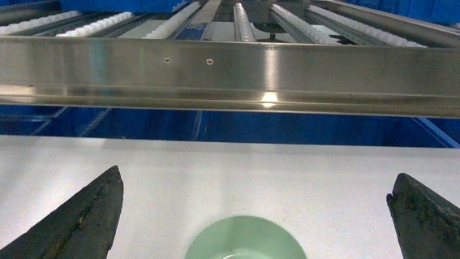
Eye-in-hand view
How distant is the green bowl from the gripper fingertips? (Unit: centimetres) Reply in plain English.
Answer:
28.8 centimetres, roughly.
